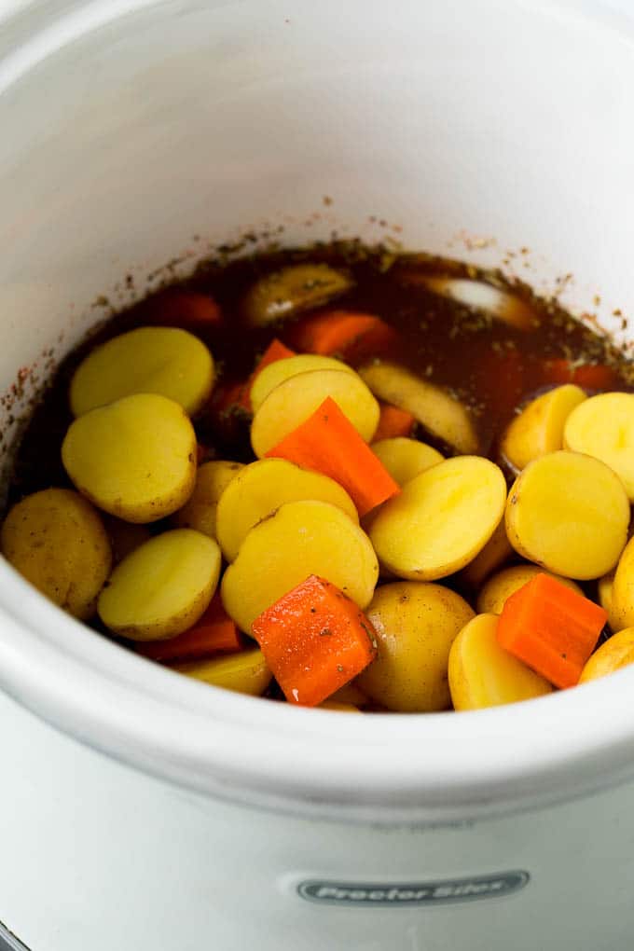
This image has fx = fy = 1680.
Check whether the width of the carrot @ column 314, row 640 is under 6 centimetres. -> yes
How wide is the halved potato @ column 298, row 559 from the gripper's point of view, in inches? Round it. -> Something like 2 inches.
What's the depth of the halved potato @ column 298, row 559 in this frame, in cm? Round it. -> That's 49 centimetres.
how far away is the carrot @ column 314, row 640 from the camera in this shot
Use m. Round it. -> It's roughly 0.47 metres from the lens.
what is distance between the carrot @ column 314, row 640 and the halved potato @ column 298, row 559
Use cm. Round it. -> approx 3 centimetres
